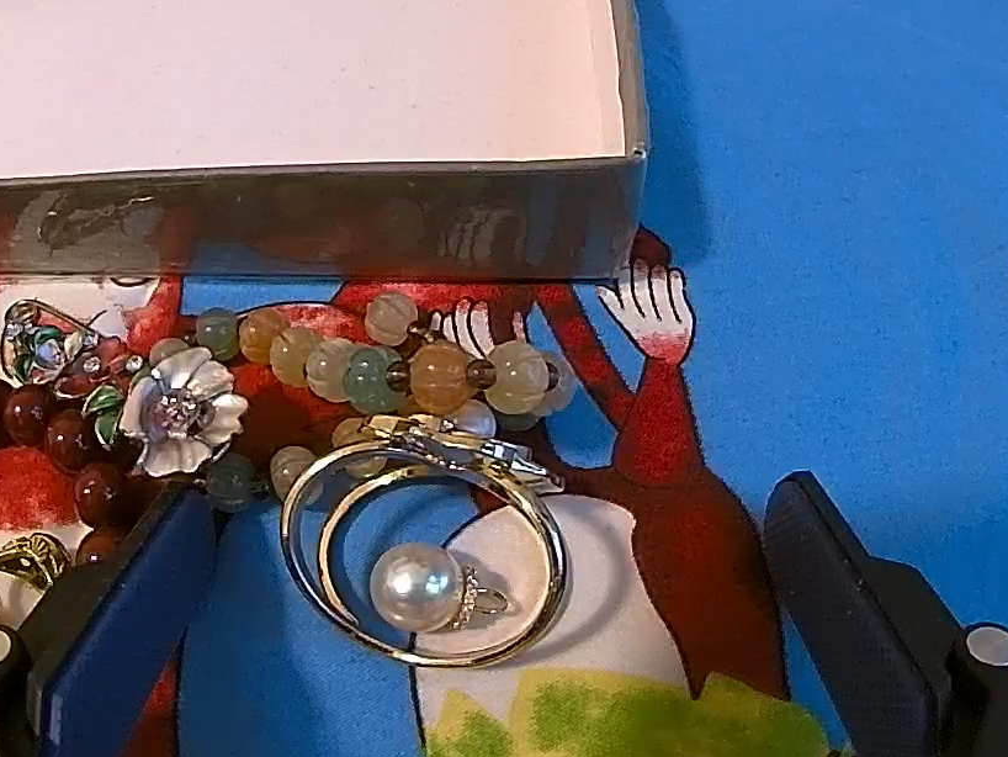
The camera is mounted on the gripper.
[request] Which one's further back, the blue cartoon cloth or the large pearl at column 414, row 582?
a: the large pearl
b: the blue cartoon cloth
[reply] b: the blue cartoon cloth
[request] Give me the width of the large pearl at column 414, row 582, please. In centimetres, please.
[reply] 1.3 centimeters.
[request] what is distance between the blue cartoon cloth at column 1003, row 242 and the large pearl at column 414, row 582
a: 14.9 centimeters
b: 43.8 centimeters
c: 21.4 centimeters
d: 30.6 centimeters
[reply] a: 14.9 centimeters
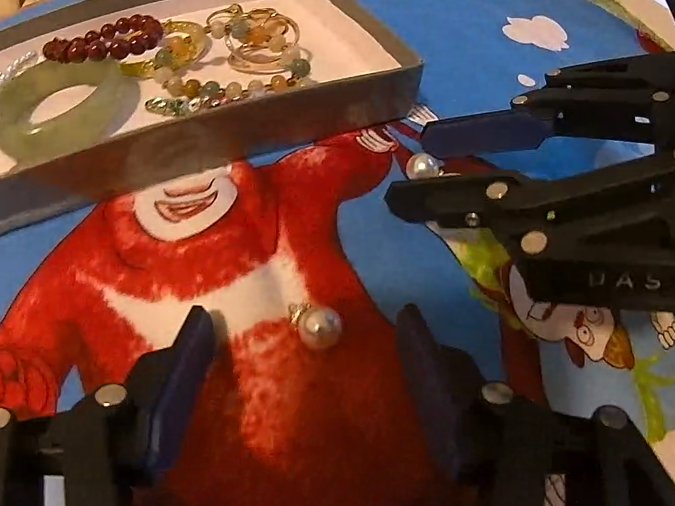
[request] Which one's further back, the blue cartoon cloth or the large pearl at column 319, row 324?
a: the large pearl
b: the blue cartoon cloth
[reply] b: the blue cartoon cloth
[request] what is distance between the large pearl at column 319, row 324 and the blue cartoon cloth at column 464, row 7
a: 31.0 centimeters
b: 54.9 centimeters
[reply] a: 31.0 centimeters
